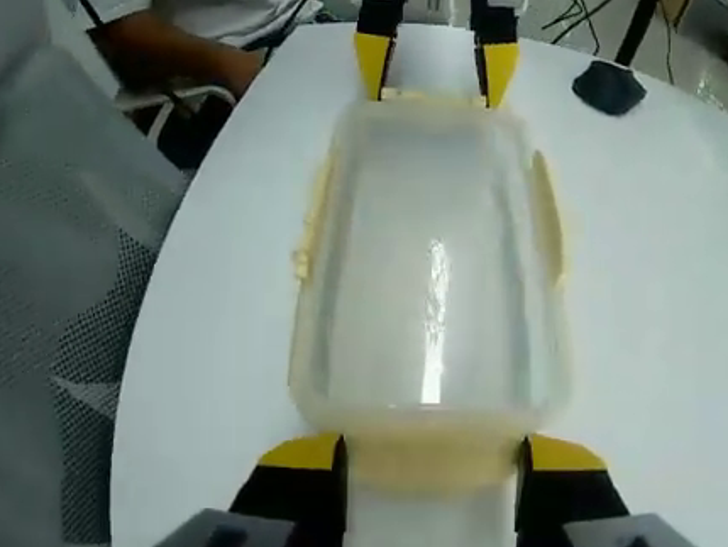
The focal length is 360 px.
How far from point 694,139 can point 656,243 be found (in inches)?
8.16

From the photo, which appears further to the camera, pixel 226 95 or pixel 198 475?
pixel 226 95

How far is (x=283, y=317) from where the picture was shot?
0.628 ft

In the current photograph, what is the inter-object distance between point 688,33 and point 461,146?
5.051 metres

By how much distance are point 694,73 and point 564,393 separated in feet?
11.953

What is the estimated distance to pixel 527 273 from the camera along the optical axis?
184 mm

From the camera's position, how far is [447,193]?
8.16 inches

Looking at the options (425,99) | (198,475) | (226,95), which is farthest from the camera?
(226,95)

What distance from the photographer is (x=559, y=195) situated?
0.216 metres

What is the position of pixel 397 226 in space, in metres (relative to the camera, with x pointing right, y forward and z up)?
(0.019, 0.206, 0.028)

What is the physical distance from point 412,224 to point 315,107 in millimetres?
144

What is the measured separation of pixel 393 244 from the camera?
0.660 feet

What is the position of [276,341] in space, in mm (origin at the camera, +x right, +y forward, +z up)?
(-47, 186, -36)

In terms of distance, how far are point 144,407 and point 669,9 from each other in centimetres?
518.8

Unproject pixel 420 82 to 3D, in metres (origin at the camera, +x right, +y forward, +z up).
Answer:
(0.045, 0.280, 0.169)

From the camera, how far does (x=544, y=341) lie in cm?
17.0

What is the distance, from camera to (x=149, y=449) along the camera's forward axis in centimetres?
16.0

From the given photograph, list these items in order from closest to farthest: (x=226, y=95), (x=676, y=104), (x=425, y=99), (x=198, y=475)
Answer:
(x=198, y=475) < (x=425, y=99) < (x=676, y=104) < (x=226, y=95)

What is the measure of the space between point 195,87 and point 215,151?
0.925 feet

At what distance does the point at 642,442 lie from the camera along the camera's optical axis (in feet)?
0.455

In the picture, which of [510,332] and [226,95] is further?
[226,95]

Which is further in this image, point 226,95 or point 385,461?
point 226,95

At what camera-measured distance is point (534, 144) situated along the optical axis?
23.9cm
